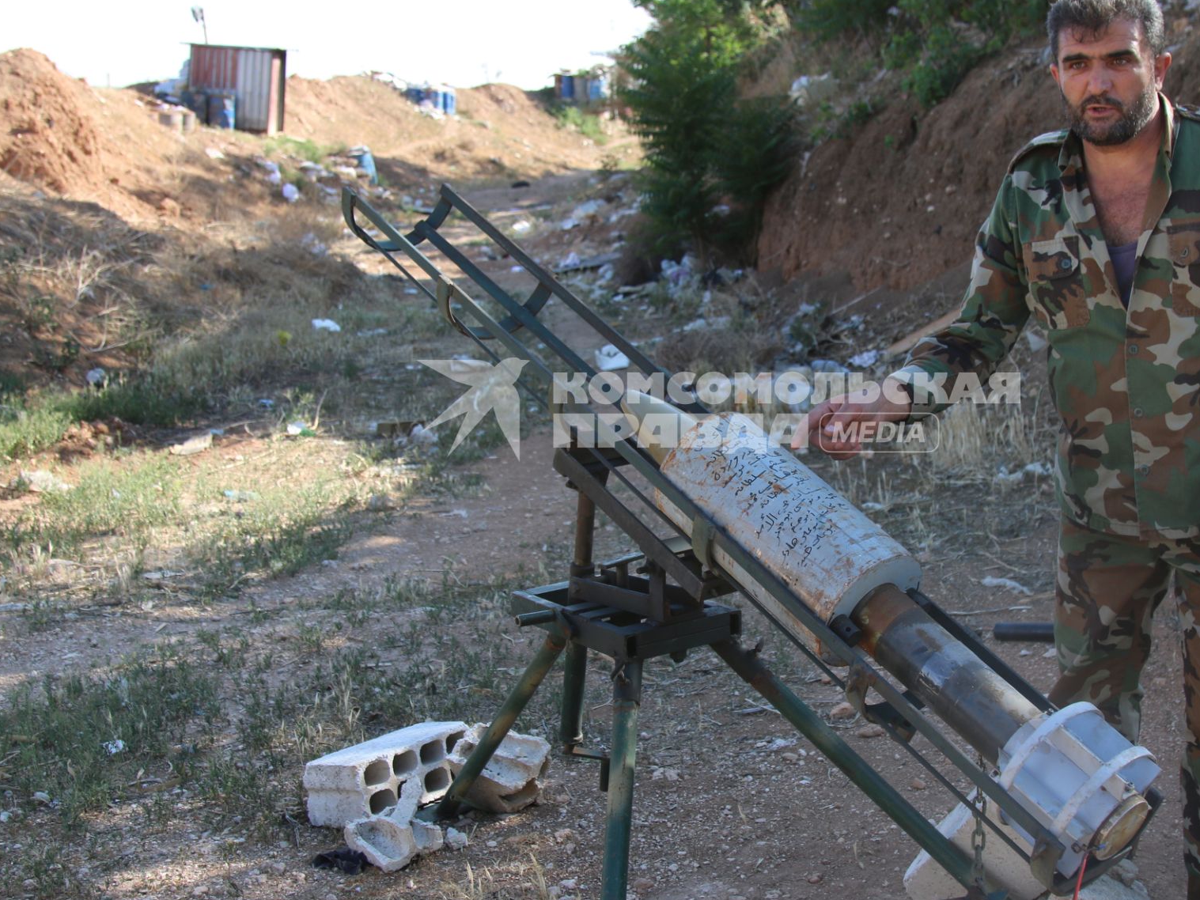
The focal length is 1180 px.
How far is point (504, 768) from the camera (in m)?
3.121
